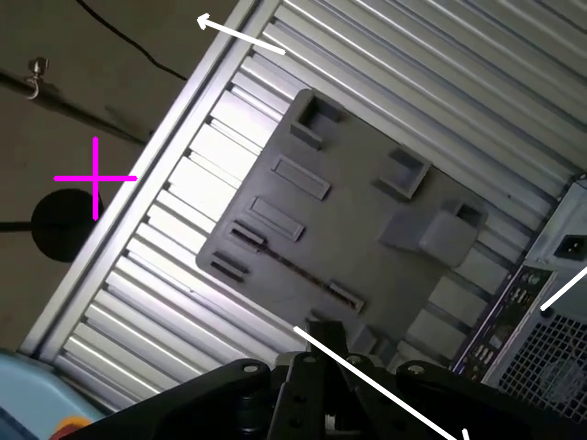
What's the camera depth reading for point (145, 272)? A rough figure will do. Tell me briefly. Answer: The camera's distance to point (145, 272) comes out to 36 centimetres.
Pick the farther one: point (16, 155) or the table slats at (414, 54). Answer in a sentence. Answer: Seen from the camera, of point (16, 155) and the table slats at (414, 54) the further one is point (16, 155).
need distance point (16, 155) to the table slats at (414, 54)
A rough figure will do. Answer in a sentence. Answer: The distance of point (16, 155) from the table slats at (414, 54) is about 131 centimetres.
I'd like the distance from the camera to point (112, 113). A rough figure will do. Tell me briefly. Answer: The z-distance from the camera to point (112, 113) is 117 centimetres.
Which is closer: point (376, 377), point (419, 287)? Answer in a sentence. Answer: Between point (419, 287) and point (376, 377), the nearer to the camera turns out to be point (376, 377).
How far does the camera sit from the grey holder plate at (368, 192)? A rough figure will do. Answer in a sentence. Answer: From the lens, the grey holder plate at (368, 192) is about 36 centimetres away.
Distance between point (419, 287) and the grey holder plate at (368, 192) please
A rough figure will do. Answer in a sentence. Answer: distance from point (419, 287) to the grey holder plate at (368, 192) is roughly 11 centimetres
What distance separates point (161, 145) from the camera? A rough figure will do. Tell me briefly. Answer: Looking through the camera, point (161, 145) is about 36 centimetres away.
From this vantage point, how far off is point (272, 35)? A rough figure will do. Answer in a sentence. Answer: From the viewpoint of this photo, point (272, 35) is 36 centimetres away.
